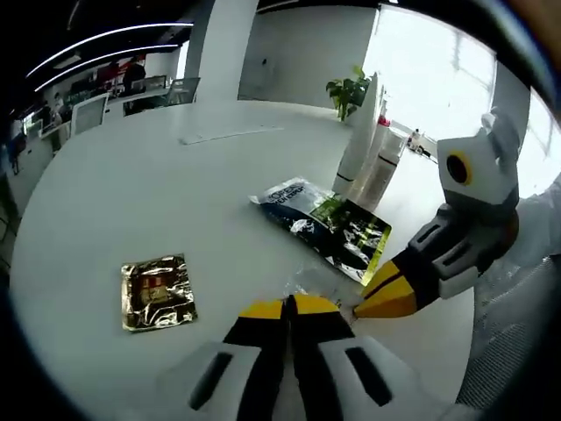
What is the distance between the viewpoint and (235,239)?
6.62 inches

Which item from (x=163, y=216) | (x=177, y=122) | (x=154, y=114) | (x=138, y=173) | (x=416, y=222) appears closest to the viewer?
(x=163, y=216)

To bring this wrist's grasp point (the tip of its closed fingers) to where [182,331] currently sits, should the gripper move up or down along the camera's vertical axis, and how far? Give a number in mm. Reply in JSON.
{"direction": "down", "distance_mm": 33}

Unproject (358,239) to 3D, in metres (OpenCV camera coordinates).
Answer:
(0.083, 0.033, 0.196)

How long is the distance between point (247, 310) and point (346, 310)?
0.296 feet

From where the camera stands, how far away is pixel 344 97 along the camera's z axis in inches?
30.98

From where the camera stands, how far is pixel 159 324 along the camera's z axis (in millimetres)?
89

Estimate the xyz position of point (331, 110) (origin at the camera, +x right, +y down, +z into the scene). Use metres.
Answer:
(0.423, -0.899, 1.448)

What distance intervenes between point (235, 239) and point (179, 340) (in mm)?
105

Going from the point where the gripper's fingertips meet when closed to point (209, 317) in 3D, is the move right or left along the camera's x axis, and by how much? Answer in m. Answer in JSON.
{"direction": "left", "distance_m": 0.051}

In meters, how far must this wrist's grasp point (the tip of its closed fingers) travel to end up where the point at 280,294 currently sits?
0.018

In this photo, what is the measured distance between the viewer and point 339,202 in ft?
0.803

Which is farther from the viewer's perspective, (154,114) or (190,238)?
(154,114)

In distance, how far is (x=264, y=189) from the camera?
0.243m

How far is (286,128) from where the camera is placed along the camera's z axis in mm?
520

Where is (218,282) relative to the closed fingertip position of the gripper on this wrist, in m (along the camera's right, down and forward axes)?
(-0.049, 0.006, 0.007)

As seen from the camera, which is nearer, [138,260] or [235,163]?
[138,260]

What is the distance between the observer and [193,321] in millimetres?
101

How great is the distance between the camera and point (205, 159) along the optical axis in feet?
0.920

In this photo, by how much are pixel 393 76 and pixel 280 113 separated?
2051 mm

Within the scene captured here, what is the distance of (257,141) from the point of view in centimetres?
38.2

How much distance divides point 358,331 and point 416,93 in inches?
100.95

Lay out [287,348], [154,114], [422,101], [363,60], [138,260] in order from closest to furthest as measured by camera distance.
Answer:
[287,348]
[138,260]
[154,114]
[422,101]
[363,60]

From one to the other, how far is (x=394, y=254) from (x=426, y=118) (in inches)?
93.99

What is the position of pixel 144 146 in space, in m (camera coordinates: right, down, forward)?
(-0.295, -0.134, 0.290)

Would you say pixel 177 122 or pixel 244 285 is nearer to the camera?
pixel 244 285

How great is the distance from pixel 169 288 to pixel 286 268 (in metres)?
0.099
